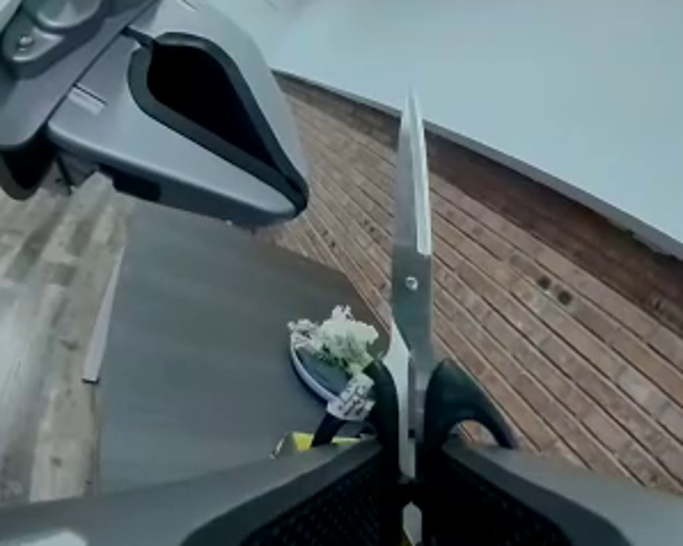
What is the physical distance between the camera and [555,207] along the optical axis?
32.78 inches

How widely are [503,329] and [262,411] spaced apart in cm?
64.0

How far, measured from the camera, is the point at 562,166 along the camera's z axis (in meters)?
0.72

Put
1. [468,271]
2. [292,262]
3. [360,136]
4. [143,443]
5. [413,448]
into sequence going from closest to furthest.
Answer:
[413,448]
[143,443]
[468,271]
[292,262]
[360,136]

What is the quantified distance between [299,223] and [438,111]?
1.01 metres

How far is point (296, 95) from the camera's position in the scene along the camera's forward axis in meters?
2.82

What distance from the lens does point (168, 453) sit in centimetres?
39.0

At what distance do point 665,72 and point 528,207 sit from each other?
52.9 cm

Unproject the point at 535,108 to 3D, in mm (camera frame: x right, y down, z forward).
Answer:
(534, -479, 837)

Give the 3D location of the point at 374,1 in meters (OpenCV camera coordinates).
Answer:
(0.150, -1.904, 2.090)

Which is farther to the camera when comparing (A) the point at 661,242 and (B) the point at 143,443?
(A) the point at 661,242

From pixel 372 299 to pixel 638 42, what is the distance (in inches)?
46.94

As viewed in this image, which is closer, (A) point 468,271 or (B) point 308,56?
(A) point 468,271

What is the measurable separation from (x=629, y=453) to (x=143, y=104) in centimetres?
89.3

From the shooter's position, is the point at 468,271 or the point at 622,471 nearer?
the point at 622,471

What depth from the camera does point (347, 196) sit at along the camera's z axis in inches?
65.01

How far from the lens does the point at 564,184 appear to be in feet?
2.35

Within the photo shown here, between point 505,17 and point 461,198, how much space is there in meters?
0.76

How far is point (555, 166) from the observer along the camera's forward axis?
0.74 m

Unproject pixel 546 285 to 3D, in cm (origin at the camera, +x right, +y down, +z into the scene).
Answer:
(52.4, 3.2, 79.2)

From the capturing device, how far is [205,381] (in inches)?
20.77

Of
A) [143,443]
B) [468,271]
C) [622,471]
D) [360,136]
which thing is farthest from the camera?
[360,136]

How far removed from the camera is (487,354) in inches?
34.03
